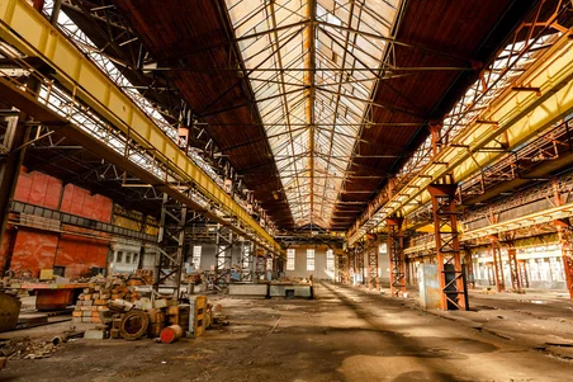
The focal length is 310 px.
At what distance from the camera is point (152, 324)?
8.83 m

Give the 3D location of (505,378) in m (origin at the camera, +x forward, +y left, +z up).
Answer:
(5.05, -3.69, -3.14)

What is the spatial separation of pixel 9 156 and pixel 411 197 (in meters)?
15.6

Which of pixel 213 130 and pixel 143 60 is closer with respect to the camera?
pixel 143 60

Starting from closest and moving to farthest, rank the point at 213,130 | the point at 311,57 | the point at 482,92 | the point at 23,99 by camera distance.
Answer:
the point at 23,99
the point at 482,92
the point at 311,57
the point at 213,130

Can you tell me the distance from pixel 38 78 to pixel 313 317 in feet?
37.1

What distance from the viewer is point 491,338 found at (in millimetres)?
8309

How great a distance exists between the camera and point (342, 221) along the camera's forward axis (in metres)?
38.9

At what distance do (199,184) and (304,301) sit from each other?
35.9 feet

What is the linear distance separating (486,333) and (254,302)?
12.9 meters

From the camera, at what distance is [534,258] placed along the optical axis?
34309 millimetres

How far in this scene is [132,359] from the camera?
671 centimetres

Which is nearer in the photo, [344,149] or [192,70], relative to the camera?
[192,70]

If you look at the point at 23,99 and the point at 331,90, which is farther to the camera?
the point at 331,90

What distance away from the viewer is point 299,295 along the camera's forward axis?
2260cm

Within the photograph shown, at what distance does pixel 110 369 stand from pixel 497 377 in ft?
22.4

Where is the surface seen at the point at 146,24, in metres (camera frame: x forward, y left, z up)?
(10.10, 4.37, 5.26)

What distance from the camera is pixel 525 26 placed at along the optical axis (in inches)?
335

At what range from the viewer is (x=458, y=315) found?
1228 cm

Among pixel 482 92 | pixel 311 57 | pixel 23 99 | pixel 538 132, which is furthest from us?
pixel 311 57

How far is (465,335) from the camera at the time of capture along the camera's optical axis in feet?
28.4

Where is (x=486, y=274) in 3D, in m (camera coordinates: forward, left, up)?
(40.11, -26.83, -11.16)

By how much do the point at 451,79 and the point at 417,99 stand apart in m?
1.62
